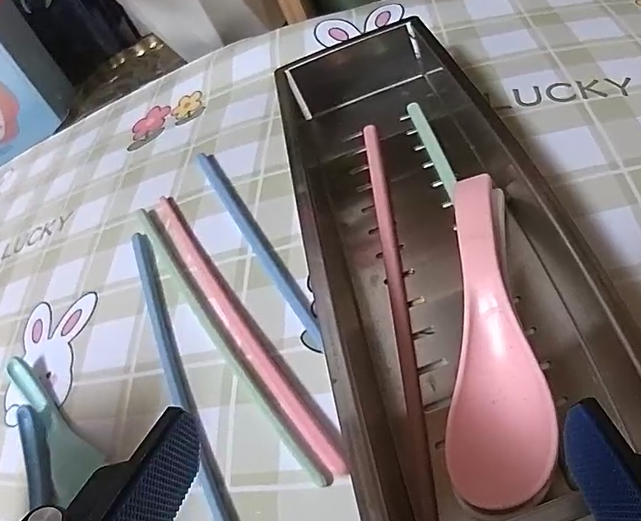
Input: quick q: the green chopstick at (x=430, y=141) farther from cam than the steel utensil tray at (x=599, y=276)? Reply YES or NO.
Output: YES
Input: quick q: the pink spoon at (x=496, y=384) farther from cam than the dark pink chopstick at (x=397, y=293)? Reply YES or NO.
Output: NO
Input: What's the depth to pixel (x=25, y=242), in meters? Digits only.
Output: 0.390
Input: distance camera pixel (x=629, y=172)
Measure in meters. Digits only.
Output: 0.210
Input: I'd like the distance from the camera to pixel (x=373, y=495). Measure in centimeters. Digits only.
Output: 13.3
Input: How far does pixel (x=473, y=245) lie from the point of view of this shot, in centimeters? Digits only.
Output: 18.7
